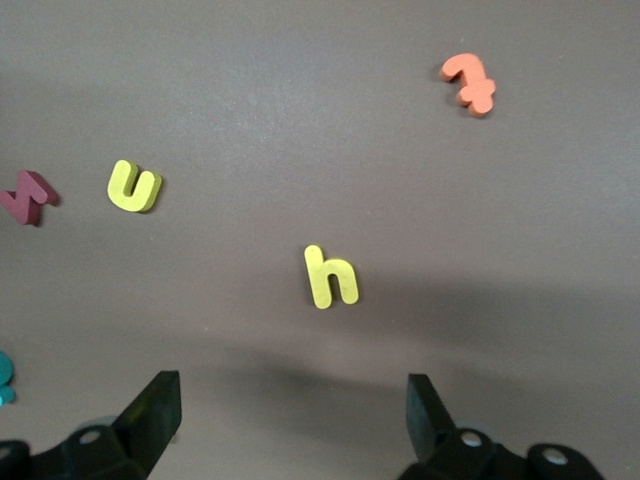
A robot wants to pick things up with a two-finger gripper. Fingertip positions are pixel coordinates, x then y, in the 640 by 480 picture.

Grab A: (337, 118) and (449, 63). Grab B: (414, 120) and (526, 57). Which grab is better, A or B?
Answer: B

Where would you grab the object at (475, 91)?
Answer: [[434, 109], [501, 63]]

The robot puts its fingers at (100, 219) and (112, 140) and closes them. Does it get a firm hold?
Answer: No

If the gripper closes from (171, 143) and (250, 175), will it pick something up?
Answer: No

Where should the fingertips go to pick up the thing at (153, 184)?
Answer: [[100, 171], [175, 205]]

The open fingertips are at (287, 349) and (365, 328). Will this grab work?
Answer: No

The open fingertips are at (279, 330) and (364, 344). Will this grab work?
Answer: No

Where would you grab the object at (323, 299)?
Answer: [[290, 281], [375, 265]]

